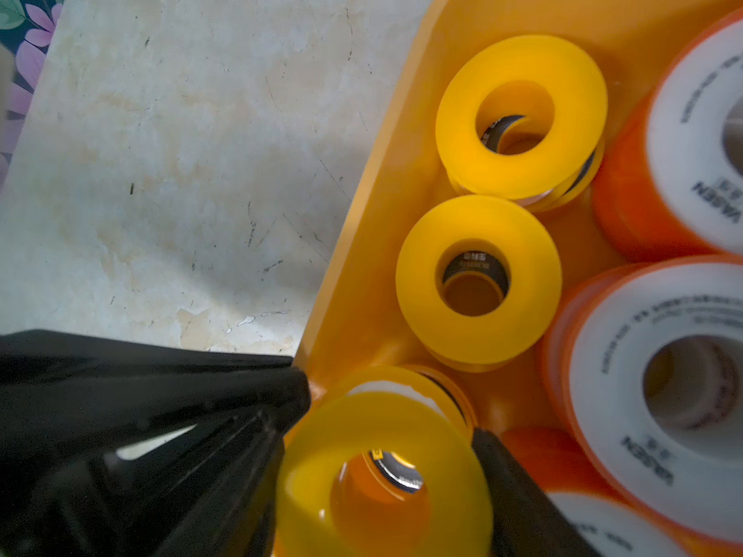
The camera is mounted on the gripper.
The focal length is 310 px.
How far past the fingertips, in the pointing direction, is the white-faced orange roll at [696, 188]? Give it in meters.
0.029 meters

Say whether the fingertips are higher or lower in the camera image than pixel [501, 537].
Higher

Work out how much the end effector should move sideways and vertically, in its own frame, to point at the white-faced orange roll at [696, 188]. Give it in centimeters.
9.5 centimeters to the right, then 6.8 centimeters up

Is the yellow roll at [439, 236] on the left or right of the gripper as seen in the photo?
Right

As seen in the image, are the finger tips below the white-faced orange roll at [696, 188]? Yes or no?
Yes

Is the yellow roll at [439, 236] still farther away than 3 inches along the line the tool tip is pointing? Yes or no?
No

